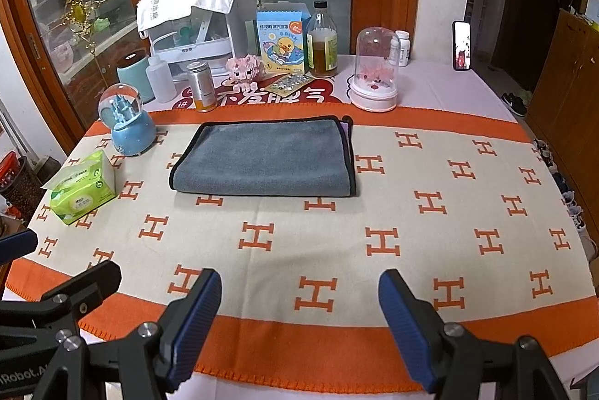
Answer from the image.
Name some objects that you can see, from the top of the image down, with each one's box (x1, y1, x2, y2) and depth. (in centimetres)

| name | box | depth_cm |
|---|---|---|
| brown liquid bottle | [307, 1, 337, 78] | 57.8 |
| blue cardboard box | [256, 2, 311, 76] | 59.6 |
| smartphone | [453, 21, 471, 71] | 63.3 |
| white plastic bottle | [396, 30, 410, 67] | 65.5 |
| white plastic bottle | [145, 55, 177, 103] | 59.4 |
| pink figurine | [226, 55, 263, 92] | 61.4 |
| silver can | [186, 61, 217, 112] | 53.1 |
| blue snow globe | [98, 84, 156, 157] | 48.5 |
| gray folded towel | [170, 116, 356, 197] | 46.1 |
| green tissue pack | [43, 150, 117, 225] | 39.2 |

